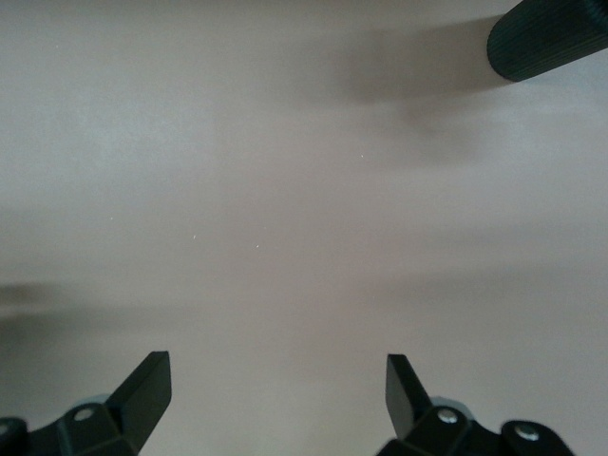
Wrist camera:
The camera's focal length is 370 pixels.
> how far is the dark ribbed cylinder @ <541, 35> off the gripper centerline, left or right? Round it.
0.26 meters to the right
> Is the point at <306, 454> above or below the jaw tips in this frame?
Below
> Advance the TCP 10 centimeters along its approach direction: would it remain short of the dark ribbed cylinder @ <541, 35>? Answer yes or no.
Yes
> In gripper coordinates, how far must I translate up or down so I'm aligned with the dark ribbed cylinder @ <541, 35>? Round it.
0.24 meters up
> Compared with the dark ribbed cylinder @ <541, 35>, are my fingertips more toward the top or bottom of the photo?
Bottom
